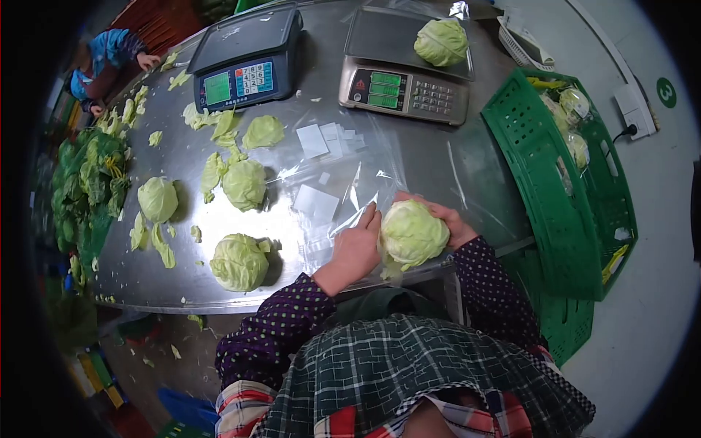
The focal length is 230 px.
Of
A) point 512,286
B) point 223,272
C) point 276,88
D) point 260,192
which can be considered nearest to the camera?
point 512,286

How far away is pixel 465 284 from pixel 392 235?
185 mm

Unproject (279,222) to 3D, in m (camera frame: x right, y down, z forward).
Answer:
(-0.221, 0.024, 0.525)

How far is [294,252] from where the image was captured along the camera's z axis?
0.52 metres

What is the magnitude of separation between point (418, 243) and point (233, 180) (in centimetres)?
38.2

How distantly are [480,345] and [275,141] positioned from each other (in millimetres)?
587

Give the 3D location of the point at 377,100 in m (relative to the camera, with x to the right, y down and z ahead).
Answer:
(0.020, -0.279, 0.513)

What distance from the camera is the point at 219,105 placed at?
0.49 metres

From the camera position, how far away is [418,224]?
332 millimetres

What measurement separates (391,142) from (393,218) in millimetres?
264

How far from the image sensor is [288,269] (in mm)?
512

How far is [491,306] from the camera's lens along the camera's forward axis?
33.3cm

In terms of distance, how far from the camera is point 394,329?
24.3 centimetres

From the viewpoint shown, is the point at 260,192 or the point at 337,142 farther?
the point at 337,142

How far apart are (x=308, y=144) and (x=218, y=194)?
0.28 meters

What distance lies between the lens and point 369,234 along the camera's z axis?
13.69 inches

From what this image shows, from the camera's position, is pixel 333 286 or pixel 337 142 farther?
pixel 337 142

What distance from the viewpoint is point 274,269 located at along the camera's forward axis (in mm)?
494

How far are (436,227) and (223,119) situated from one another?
0.64 metres

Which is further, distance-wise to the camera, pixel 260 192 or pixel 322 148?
pixel 322 148

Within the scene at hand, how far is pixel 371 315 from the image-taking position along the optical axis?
13.83 inches

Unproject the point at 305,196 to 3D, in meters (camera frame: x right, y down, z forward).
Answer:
(-0.141, -0.035, 0.481)

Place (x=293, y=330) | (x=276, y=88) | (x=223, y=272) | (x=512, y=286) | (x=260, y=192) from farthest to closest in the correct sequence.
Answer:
(x=276, y=88) → (x=260, y=192) → (x=223, y=272) → (x=512, y=286) → (x=293, y=330)
